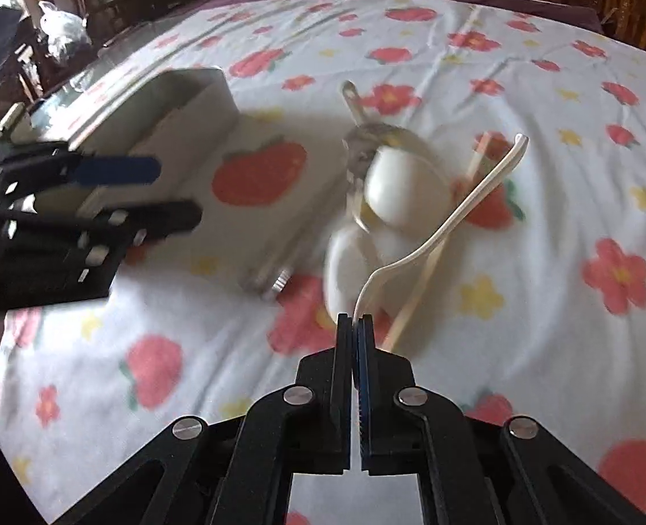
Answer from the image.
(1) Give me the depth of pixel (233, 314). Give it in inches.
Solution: Roughly 8.0 in
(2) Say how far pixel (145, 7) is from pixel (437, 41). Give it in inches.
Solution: Roughly 69.1 in
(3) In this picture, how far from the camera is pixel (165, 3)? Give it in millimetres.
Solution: Roughly 1387 mm
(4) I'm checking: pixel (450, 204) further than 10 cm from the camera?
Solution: Yes
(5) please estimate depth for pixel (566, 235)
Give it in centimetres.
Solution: Roughly 18.5 cm
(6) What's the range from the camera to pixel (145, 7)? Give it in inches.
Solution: Roughly 50.8 in
